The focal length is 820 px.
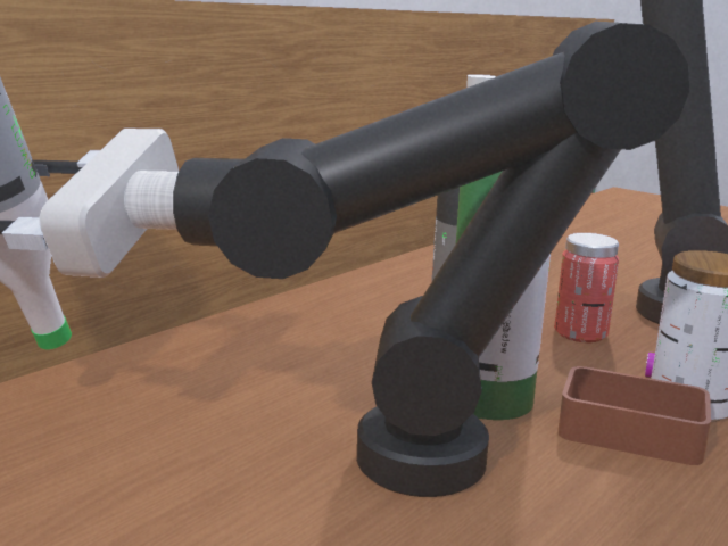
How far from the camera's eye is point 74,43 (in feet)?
2.77

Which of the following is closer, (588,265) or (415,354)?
(415,354)

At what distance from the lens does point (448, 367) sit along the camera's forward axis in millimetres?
615

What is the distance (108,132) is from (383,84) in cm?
47.5

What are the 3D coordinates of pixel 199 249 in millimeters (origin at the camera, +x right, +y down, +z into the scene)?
(-205, -29, 1033)

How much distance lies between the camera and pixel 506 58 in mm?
1484

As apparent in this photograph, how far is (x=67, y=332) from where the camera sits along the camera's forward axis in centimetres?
73.8

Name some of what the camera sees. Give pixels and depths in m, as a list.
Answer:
- jar (586, 287): 0.935 m
- tray (633, 423): 0.712 m

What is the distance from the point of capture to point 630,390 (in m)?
0.78

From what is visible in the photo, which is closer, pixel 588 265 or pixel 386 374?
pixel 386 374

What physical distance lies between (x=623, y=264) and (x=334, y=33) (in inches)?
22.17

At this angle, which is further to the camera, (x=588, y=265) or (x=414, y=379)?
(x=588, y=265)

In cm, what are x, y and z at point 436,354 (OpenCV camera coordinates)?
(5.4, 6.1, 61.3)

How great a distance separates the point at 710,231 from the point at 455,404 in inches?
20.26

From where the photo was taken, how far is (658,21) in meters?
0.94

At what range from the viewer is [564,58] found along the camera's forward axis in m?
0.56

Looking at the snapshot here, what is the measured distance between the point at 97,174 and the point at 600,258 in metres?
0.57

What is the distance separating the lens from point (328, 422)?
755 mm
